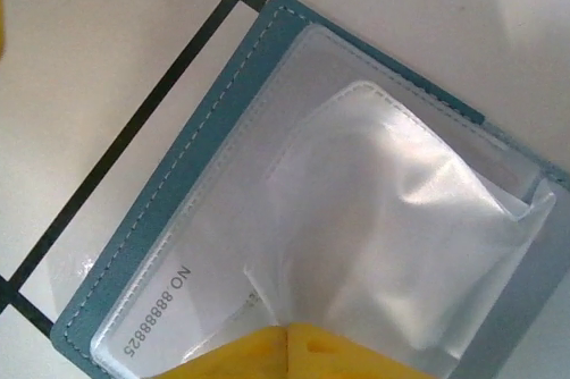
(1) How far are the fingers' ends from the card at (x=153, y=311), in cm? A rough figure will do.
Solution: about 4 cm
